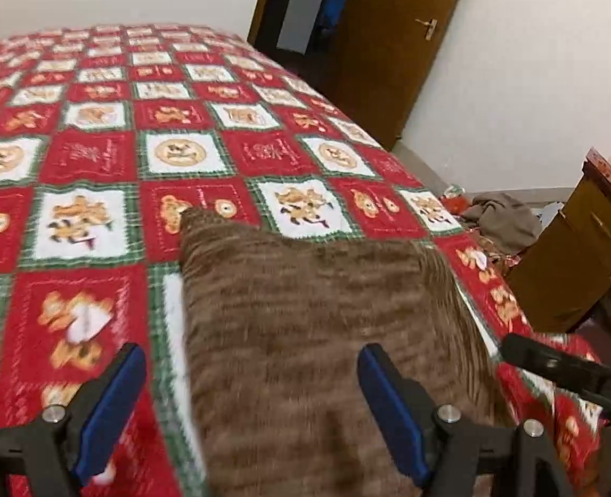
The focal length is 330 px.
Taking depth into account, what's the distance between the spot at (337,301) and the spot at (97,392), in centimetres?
Around 15.3 cm

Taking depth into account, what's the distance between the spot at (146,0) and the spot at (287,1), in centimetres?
Around 227.9 cm

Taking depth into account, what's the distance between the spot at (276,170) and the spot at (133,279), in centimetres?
Around 18.6 cm

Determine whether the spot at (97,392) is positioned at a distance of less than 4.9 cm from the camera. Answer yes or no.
No

